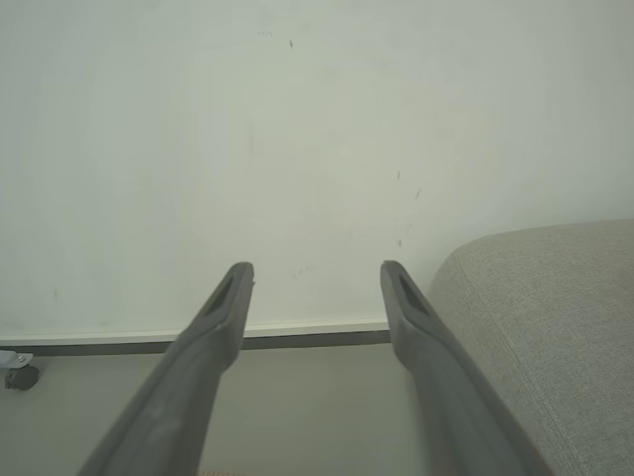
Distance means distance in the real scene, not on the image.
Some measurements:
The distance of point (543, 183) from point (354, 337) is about 46 centimetres.
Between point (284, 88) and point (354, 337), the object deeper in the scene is point (354, 337).
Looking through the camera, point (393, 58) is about 46 centimetres away.
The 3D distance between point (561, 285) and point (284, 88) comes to 44 centimetres.
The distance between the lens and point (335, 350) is 70 centimetres.
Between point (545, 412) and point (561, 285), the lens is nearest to point (545, 412).
